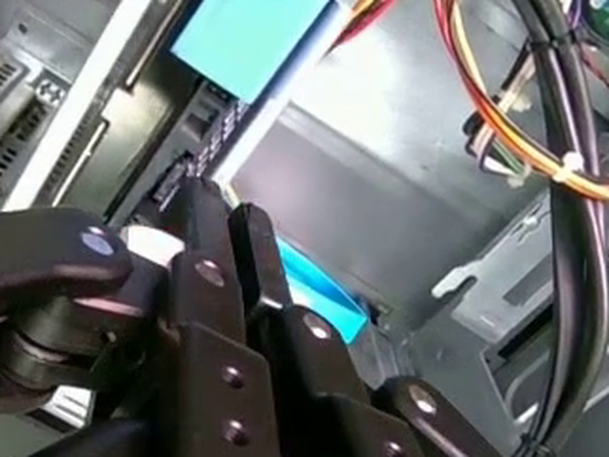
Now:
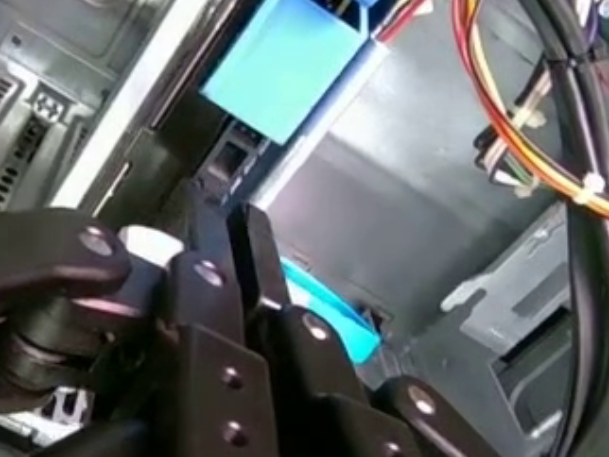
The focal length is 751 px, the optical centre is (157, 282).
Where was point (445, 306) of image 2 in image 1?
[436, 293]
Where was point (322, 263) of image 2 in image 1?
[319, 252]
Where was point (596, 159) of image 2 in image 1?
[578, 139]
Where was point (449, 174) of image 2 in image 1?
[446, 166]
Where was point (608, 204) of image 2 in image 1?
[587, 183]
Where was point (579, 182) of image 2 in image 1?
[559, 160]
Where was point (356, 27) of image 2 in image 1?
out of view
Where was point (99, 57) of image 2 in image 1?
hidden
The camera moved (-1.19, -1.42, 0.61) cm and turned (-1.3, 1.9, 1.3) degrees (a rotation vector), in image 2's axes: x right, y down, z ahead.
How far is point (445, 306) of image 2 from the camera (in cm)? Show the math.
In image 1: (436, 293)
Lens distortion: small
Without the rotation = (436, 293) rotated by (1.3, -1.9, -1.3) degrees = (408, 270)
Parallax in x = 408 - 445 = -37 px
Pixels from centre = 408 - 157 = 251 px
Depth = (focal length * move right - pixels from centre * move ahead) / parallax = (751 * (-1.19) - 251 * 0.61) / (-37) = (-893.69 - 153.11) / (-37) = -1046.8 / (-37) = 28.3 cm
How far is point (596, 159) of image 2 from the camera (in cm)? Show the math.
In image 1: (578, 139)
Lens distortion: small
Without the rotation = (578, 139) rotated by (1.3, -1.9, -1.3) degrees = (544, 115)
Parallax in x = 544 - 596 = -52 px
Pixels from centre = 544 - 157 = 387 px
Depth = (focal length * move right - pixels from centre * move ahead) / parallax = (751 * (-1.19) - 387 * 0.61) / (-52) = (-893.69 - 236.07) / (-52) = -1129.76 / (-52) = 21.7 cm
